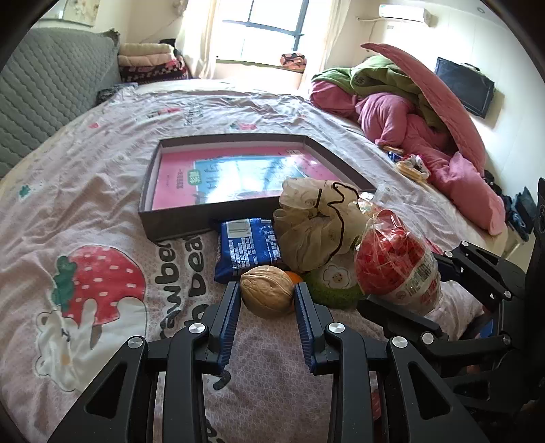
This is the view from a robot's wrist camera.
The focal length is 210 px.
What's the camera depth reading for the surface at (348, 295) (cm)? Round it.
Answer:
The depth is 17cm.
which one closer to camera, the surface at (242, 124) or the surface at (251, 154)?
Answer:
The surface at (251, 154) is nearer.
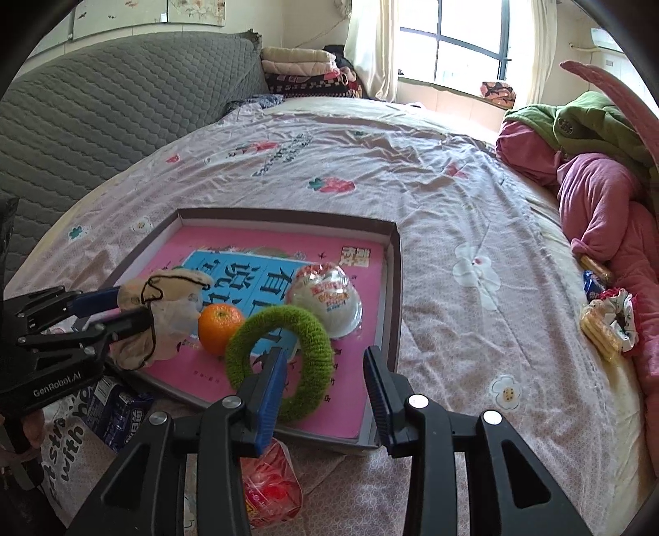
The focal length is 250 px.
What's the camera depth reading for the surface at (335, 128) (cm)? Round it.
Answer:
The depth is 60cm.
which one closer to camera, the surface at (227, 333) or the surface at (272, 226)?
Answer:
The surface at (227, 333) is nearer.
